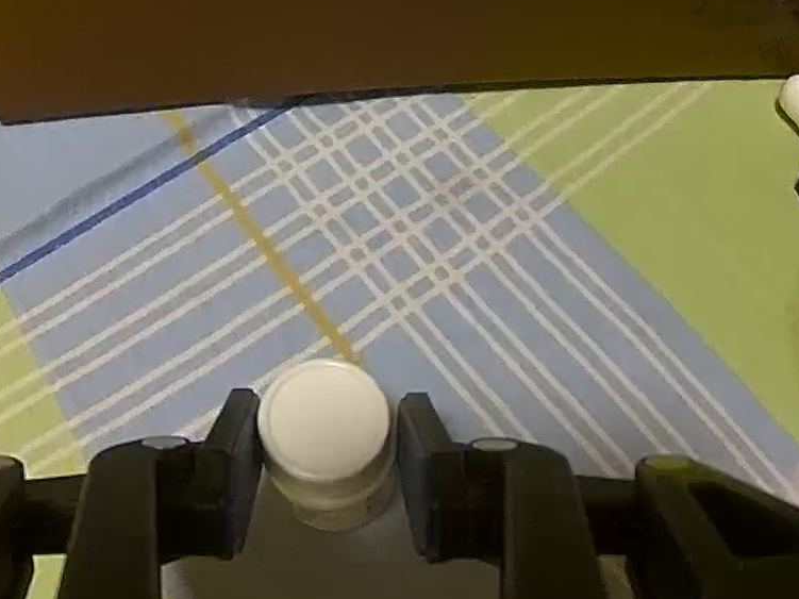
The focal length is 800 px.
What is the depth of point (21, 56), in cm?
20.8
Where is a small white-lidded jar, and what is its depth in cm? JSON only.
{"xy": [323, 421], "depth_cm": 13.6}
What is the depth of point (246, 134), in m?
0.234
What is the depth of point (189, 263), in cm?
21.2
